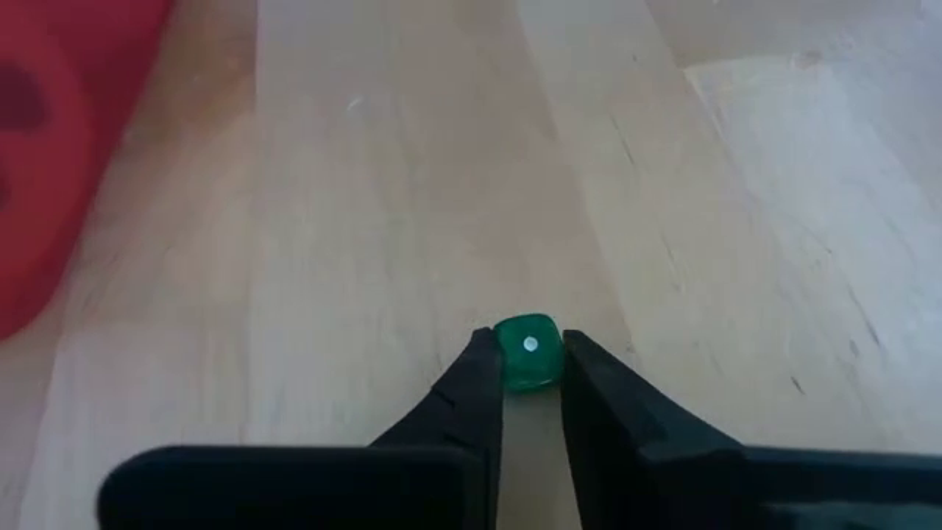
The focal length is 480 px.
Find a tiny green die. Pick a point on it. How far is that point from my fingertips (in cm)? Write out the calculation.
Where the fingertips would meet: pixel (519, 353), depth ~ 11.0 cm
Tiny green die: pixel (526, 354), depth ~ 10.7 cm
Forward = object depth - fingertip depth = 10.7 - 11.0 = -0.3 cm
Right of the fingertips ~ 0.1 cm
Down from the fingertips ~ 0.0 cm
Straight-line distance = sqrt(forward**2 + right**2 + down**2) = sqrt((-0.3)**2 + 0.1**2 + 0.0**2) = 0.3 cm
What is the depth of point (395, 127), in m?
0.153
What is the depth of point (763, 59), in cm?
16.5
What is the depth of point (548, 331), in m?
0.110
